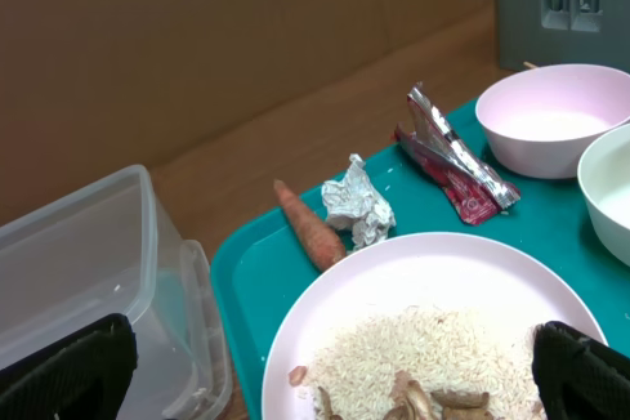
<question>What is the fingertip distance to the carrot at column 318, row 240, in mm? Just the number.</question>
<answer>226</answer>
<question>I need the approach-axis distance from the fingertips to the plate at column 447, row 271. Give it in mm. Just the number.</question>
<answer>160</answer>
<question>Do I correct left or right to get aligned with the plate at column 447, row 271?</question>
<answer>right</answer>
